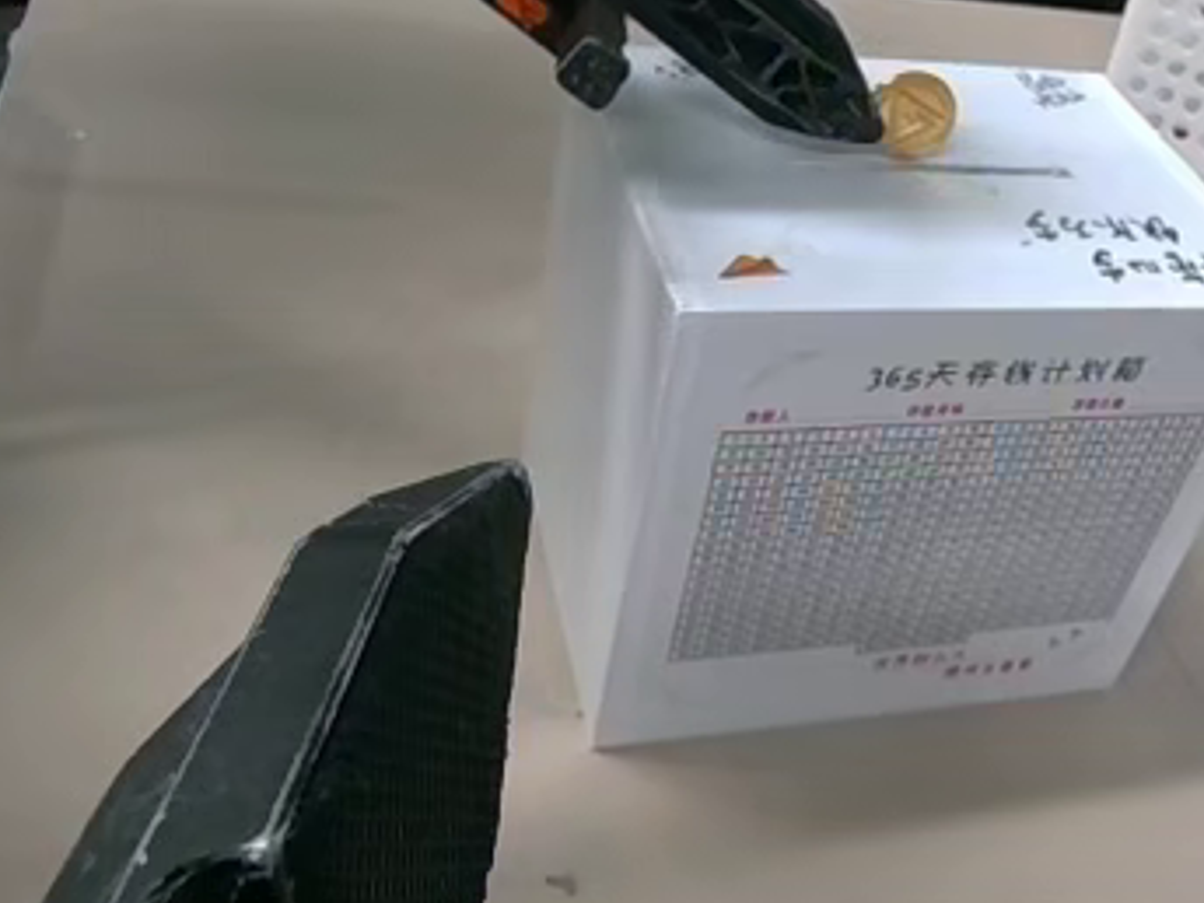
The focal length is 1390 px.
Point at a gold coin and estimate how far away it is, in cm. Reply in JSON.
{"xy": [915, 99], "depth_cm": 34.4}
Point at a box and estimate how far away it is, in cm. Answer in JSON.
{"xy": [890, 432], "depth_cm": 31.5}
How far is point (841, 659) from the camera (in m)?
0.362
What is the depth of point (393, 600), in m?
0.074
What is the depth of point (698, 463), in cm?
30.6
